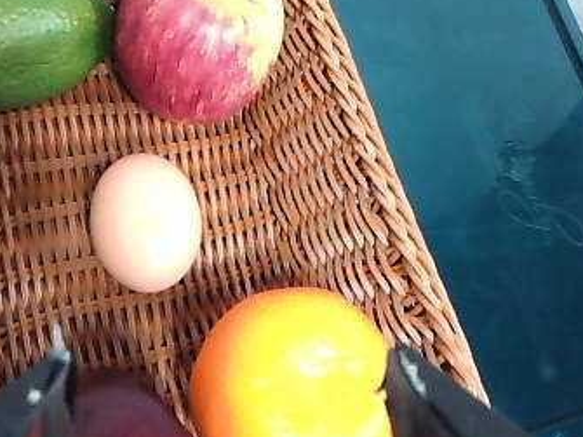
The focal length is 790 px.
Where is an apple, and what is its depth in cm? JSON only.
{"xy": [199, 21], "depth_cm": 31.1}
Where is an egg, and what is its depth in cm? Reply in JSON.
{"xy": [143, 218], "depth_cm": 30.4}
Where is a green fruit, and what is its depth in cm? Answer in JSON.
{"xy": [4, 35], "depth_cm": 30.4}
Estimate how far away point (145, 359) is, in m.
0.321
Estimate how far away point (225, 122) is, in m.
0.379
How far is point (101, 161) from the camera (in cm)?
35.1
